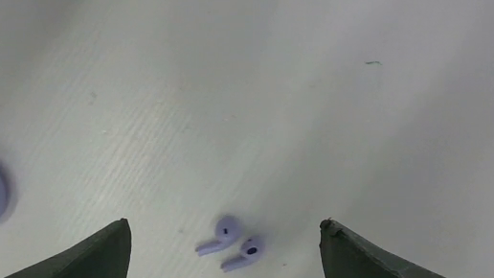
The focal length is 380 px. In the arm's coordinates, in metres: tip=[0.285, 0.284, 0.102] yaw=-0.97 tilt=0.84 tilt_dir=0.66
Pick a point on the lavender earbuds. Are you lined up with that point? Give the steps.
Lavender earbuds: at (247, 249)
Where the gripper would land if lowered straight down: (236, 204)
Error right in the picture ~ 0.007 m
Error up in the picture ~ -0.027 m
Picture right, in the arm's axes = (cos(yaw), sin(yaw)) = (cos(-0.97), sin(-0.97)) = (0.565, -0.825)
Picture up, in the arm's axes = (-sin(yaw), cos(yaw)) = (0.825, 0.565)
Move = error right * picture right + error up * picture up = 0.007 * (0.565, -0.825) + (-0.027) * (0.825, 0.565) = (-0.018, -0.021) m
New position = tip + move = (0.285, 0.284) + (-0.018, -0.021) = (0.267, 0.263) m
Distance to move = sqrt((-0.018)**2 + (-0.021)**2) = 0.028 m
Lined up (within 0.02 m)? 0.028 >= 0.02, so no
